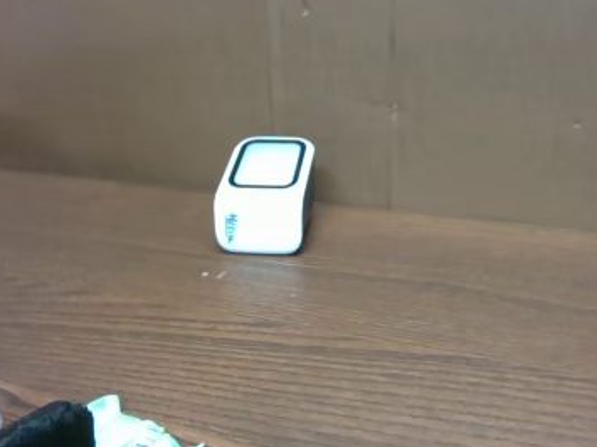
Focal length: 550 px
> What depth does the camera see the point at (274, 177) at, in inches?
22.1 inches, roughly.
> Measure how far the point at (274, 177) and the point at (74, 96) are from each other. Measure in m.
Roughly 0.381 metres in a straight line.
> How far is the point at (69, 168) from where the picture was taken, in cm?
The point at (69, 168) sits about 84.4 centimetres away.
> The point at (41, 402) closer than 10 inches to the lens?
Nope.
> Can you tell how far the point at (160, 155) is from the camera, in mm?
Around 765 millimetres.
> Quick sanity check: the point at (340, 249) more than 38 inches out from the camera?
Nope.
